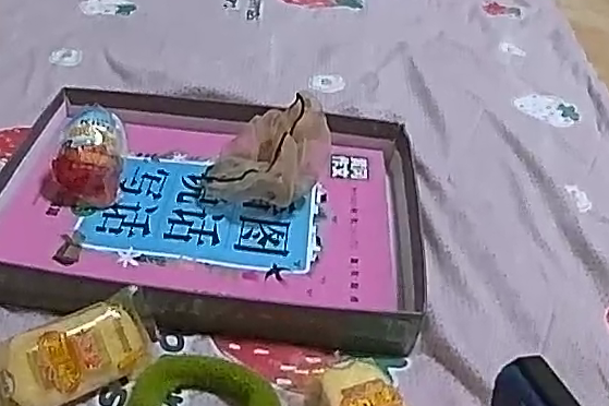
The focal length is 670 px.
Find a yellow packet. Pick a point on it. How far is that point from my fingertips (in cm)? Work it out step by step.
Where the fingertips would meet: pixel (238, 360), depth ≈ 12.9 cm
Yellow packet: pixel (43, 369), depth ≈ 34.1 cm
Ahead = object depth - fingertip depth = 34.1 - 12.9 = 21.2 cm
Right of the fingertips ≈ -10.3 cm
Down from the fingertips ≈ 6.8 cm
Total distance = sqrt(ahead^2 + right^2 + down^2) = sqrt(21.2^2 + (-10.3)^2 + 6.8^2) = 24.5 cm
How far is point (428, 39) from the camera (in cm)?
77.1
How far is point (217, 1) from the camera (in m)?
0.843
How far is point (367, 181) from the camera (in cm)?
54.1
